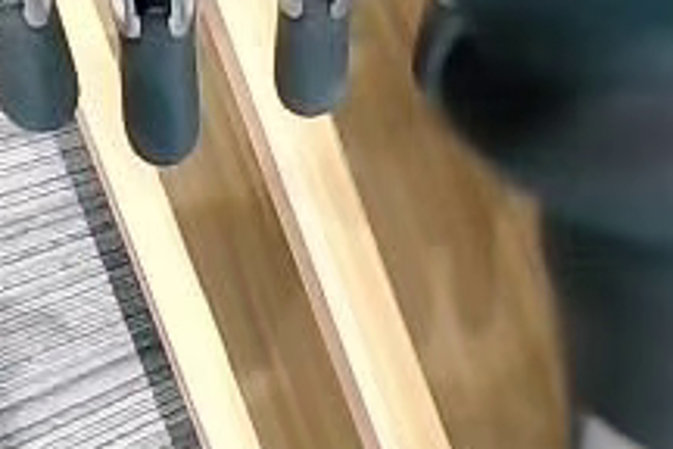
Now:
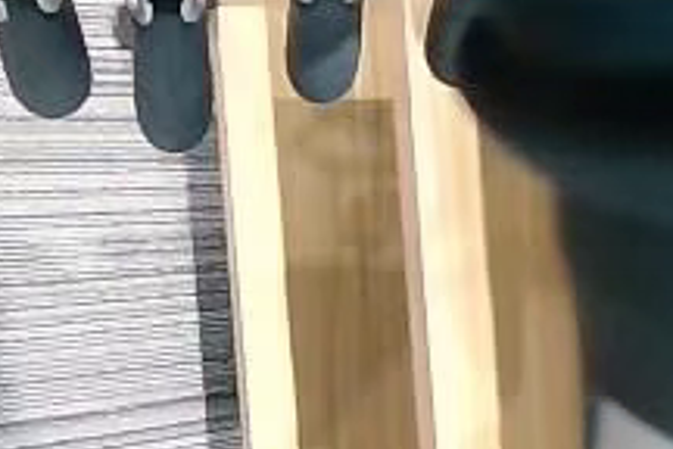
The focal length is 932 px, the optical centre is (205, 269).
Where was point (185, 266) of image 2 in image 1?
[80, 232]
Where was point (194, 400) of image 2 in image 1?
[127, 359]
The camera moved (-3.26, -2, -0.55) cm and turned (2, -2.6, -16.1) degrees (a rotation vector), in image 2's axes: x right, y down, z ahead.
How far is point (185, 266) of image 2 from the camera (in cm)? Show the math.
Match in image 1: (80, 232)
Lens distortion: small
With the camera's turn undone = (80, 232) rotated by (-2, 2.6, 16.1) degrees = (133, 237)
Shift in x = 133 - 185 = -52 px
Pixels from centre = 133 - 205 = -72 px
Depth = (focal length * move right - pixels from centre * move ahead) / shift = (932 * (-3.26) - (-72) * (-0.55)) / (-52) = (-3038.32 - 39.6) / (-52) = -3077.92 / (-52) = 59.2 cm
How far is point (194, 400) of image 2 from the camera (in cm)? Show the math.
Match in image 1: (127, 359)
Lens distortion: small
With the camera's turn undone = (127, 359) rotated by (-2, 2.6, 16.1) degrees = (142, 372)
Shift in x = 142 - 194 = -52 px
Pixels from centre = 142 - 205 = -63 px
Depth = (focal length * move right - pixels from centre * move ahead) / shift = (932 * (-3.26) - (-63) * (-0.55)) / (-52) = (-3038.32 - 34.65) / (-52) = -3072.97 / (-52) = 59.1 cm
